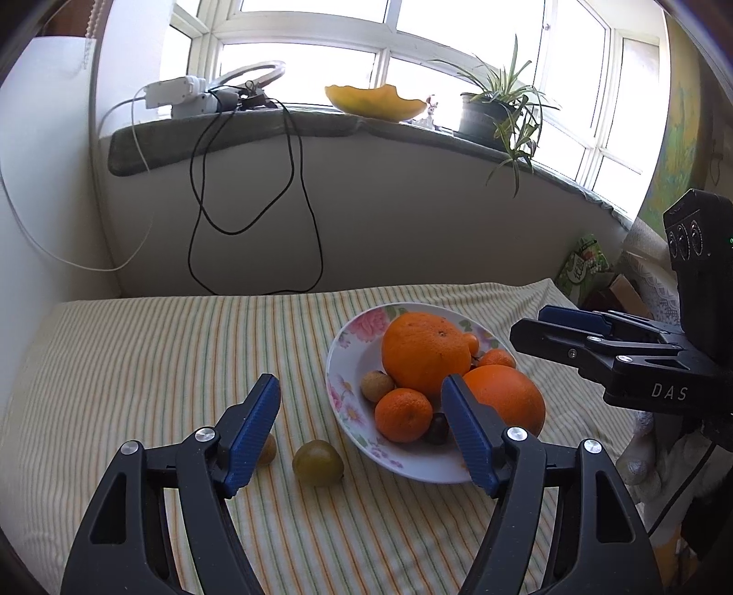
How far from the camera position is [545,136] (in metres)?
1.185

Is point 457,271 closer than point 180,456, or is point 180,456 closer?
point 180,456

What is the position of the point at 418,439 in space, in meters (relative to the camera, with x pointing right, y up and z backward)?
(0.043, -0.102, -0.192)

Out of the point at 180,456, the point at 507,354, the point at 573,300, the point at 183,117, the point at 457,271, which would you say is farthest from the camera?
the point at 573,300

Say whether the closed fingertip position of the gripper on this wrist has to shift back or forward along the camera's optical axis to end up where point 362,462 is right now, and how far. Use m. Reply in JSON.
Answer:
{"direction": "forward", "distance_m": 0.049}

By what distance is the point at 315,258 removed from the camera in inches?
20.15

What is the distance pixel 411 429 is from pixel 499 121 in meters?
0.528

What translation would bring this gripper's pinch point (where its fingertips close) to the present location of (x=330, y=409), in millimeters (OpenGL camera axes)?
(-24, -49, -81)

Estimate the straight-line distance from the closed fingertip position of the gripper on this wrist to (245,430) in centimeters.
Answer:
6.5

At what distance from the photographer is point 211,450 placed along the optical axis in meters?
0.065

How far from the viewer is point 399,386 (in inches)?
8.07

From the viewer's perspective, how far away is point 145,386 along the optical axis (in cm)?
18.4

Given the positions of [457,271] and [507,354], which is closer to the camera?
[507,354]

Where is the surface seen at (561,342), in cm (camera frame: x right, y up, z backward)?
(9.8, -1.9, -11.2)

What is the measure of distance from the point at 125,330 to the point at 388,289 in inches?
12.37

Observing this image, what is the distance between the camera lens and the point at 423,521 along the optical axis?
0.145 m

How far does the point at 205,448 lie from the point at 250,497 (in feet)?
0.402

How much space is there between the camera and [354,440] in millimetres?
161

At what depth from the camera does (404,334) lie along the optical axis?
0.676ft

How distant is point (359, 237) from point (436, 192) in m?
0.170

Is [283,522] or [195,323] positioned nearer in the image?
[283,522]

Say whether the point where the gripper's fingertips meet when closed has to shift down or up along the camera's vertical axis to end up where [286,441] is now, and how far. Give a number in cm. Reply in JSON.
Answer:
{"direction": "down", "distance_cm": 6.6}

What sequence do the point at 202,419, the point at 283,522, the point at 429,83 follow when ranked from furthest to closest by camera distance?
the point at 429,83, the point at 202,419, the point at 283,522

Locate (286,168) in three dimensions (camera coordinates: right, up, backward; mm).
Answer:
(-115, 209, -388)

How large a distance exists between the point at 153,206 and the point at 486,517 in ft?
1.888

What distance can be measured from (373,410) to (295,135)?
1.245 feet

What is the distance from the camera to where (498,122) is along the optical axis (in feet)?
1.308
